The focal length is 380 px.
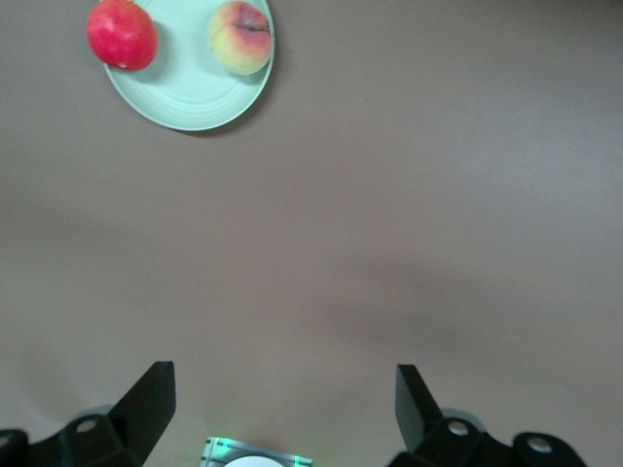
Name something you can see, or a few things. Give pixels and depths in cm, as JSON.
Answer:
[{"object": "mint green plate", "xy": [194, 97], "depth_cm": 51.9}, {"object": "red apple", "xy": [120, 33], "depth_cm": 43.3}, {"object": "peach", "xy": [241, 38], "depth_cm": 45.9}]

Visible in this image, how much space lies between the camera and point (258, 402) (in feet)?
2.130

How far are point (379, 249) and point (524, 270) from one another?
23.8 cm

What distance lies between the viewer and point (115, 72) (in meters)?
0.507

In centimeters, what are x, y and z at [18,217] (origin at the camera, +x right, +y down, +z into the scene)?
(-44.8, -2.7, 56.4)

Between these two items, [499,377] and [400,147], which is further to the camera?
[499,377]

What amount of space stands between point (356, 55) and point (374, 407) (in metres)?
0.568

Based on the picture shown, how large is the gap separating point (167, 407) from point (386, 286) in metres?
0.489

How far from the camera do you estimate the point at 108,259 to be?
58.2cm

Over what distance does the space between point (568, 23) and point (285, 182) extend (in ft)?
1.466

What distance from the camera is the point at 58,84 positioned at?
0.520 meters

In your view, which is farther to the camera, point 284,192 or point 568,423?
point 568,423

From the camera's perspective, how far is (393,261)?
59.1cm

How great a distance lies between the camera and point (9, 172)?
548 mm

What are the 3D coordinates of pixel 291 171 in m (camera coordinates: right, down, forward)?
(-0.033, -0.093, 0.554)

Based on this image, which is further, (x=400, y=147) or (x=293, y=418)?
(x=293, y=418)

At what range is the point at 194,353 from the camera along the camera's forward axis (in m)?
0.625

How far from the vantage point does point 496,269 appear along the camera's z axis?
597 millimetres
